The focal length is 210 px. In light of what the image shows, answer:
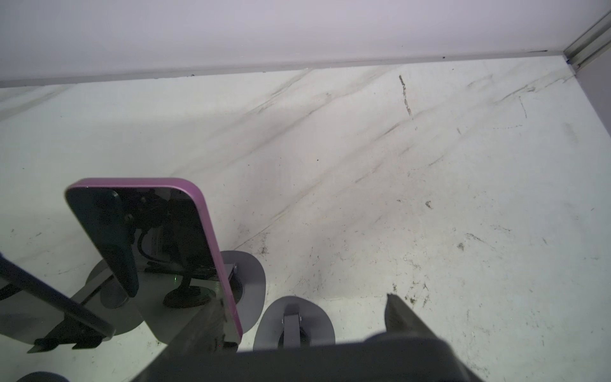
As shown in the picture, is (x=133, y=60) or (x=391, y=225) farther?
(x=133, y=60)

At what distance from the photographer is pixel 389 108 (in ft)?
1.056

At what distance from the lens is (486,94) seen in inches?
12.95

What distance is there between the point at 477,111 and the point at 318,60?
25.5 centimetres

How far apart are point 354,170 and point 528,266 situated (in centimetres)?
22.3

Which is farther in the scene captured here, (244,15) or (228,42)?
(228,42)

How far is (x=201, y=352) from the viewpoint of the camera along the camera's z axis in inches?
2.87

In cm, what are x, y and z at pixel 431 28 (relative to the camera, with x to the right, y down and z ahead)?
(20.4, -22.7, 33.6)

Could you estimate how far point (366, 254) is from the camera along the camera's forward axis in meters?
0.253

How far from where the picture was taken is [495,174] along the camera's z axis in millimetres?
286

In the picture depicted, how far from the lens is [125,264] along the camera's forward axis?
13.4 cm

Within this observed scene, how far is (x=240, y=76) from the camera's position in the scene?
34.5cm

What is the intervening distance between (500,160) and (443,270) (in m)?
0.170

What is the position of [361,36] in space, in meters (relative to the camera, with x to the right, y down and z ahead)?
(0.096, -0.220, 0.342)

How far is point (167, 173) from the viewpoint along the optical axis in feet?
0.957

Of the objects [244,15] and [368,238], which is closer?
[368,238]

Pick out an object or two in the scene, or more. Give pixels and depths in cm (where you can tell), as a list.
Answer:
- purple-edged phone (149, 231): 11.9 cm
- dark phone (169, 248): 12.5 cm
- tabletop (430, 198): 27.5 cm
- grey phone stand (294, 322)

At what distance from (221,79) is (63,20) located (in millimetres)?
215
